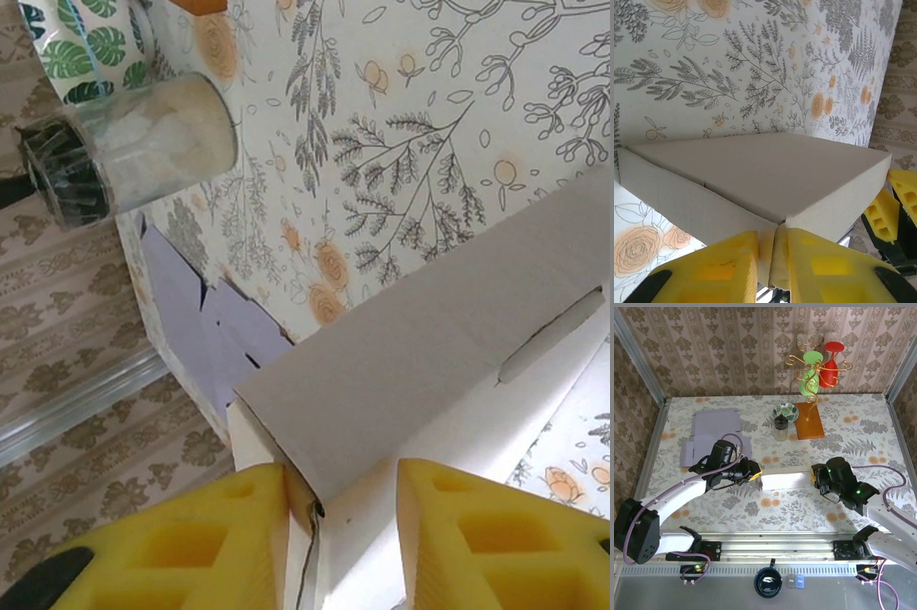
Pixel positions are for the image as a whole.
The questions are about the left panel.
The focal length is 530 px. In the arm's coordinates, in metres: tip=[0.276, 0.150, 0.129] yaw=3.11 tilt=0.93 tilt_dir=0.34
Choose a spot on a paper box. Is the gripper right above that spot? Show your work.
Paper box: pixel (469, 327)
Where the gripper would land: (359, 475)
Gap right in the picture ≈ -0.007 m (measured parallel to the ground, though from here the point appears right of the landing spot)
Gap up in the picture ≈ 0.009 m
Picture right, in the arm's axes = (cos(yaw), sin(yaw)) = (cos(3.11), sin(3.11)) = (-1.000, 0.032)
Picture up, in the arm's axes = (-sin(yaw), cos(yaw)) = (-0.032, -1.000)
Move = gap right × picture right + gap up × picture up = -0.007 × (-1.000, 0.032) + 0.009 × (-0.032, -1.000) = (0.007, -0.009) m
New position = tip + move = (0.276, 0.150) + (0.007, -0.009) = (0.283, 0.141) m
Distance to move = √(0.007² + (-0.009)²) = 0.011 m
Lined up (within 0.02 m)? 0.011 < 0.02, so yes
